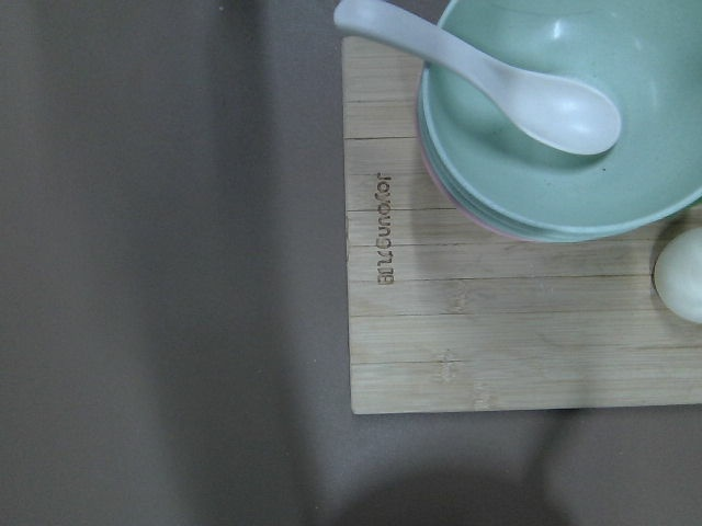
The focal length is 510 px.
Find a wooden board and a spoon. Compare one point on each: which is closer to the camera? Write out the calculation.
Wooden board: pixel (488, 322), depth ~ 33.1 cm
Spoon: pixel (562, 112), depth ~ 25.6 cm
Comparison: 25.6 < 33.1
Closer to the camera: spoon
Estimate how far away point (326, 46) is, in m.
0.33
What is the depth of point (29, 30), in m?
0.33
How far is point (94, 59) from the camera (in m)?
0.33
